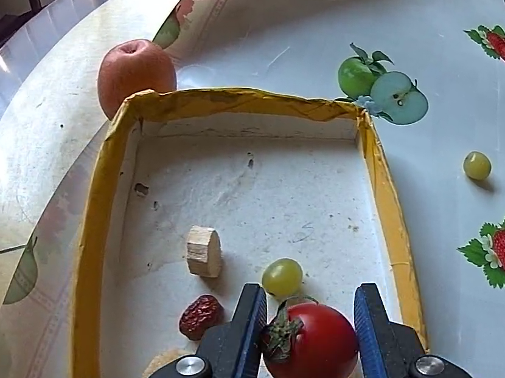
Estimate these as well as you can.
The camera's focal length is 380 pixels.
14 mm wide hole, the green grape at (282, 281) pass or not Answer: no
